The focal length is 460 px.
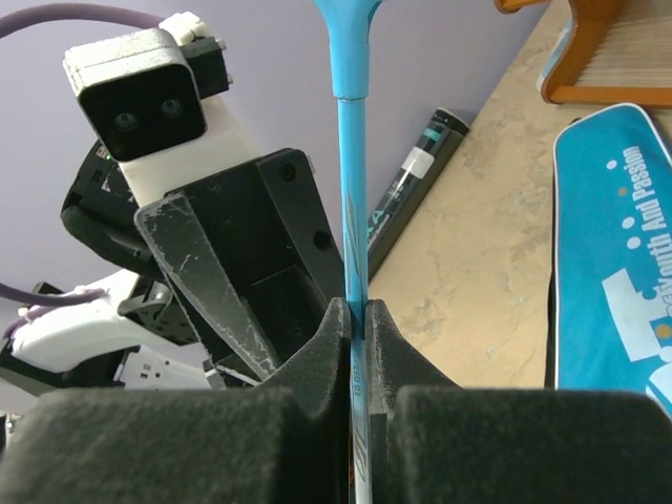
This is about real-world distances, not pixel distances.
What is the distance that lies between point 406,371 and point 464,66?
0.816 meters

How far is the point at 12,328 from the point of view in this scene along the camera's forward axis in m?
0.442

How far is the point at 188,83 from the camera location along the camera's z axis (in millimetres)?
181

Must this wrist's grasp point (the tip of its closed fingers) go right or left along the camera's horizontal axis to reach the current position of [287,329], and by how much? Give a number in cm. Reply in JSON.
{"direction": "left", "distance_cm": 2.7}

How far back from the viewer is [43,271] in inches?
28.51

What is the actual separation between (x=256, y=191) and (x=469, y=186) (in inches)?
22.75

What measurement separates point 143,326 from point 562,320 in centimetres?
36.9

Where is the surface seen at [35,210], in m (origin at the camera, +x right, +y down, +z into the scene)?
(-0.438, -0.060, 0.689)

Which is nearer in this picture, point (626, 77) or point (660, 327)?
point (660, 327)

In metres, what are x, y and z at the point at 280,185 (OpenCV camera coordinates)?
(-0.023, -0.028, 0.193)

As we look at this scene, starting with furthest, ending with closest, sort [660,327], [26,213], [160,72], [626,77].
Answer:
[26,213] → [626,77] → [660,327] → [160,72]

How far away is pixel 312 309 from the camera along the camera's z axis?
0.620 ft

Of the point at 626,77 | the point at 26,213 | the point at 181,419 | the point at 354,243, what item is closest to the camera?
the point at 181,419

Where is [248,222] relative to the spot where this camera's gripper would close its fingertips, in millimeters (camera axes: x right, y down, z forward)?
(-44, -30, 44)

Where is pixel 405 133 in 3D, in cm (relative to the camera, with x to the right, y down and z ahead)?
(12.6, -21.1, 81.3)

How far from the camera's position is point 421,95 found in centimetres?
79.3

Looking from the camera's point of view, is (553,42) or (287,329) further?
(553,42)

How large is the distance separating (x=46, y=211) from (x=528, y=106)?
734 millimetres

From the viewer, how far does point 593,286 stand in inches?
16.19

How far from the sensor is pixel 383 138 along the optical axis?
2.644 feet

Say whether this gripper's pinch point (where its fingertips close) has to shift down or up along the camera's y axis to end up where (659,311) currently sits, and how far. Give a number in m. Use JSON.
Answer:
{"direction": "down", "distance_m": 0.032}

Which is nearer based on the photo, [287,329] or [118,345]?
[287,329]

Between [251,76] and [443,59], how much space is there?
1.073ft

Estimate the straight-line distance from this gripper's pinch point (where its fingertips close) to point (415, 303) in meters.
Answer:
0.566

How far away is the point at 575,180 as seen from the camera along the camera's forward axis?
18.92 inches

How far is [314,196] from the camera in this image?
196 mm

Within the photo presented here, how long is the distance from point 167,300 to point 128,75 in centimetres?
18.1
